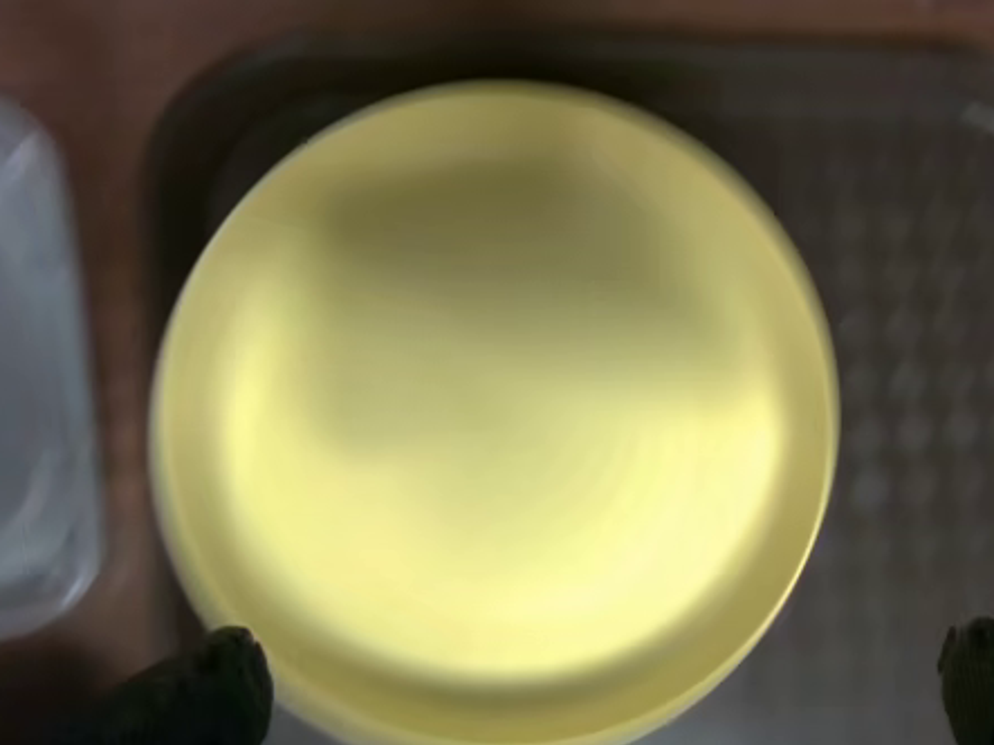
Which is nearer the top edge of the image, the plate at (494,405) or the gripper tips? The plate at (494,405).
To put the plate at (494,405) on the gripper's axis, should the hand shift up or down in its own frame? Down.
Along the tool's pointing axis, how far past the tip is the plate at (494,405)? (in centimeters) 12.7 cm.
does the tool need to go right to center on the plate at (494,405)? No.
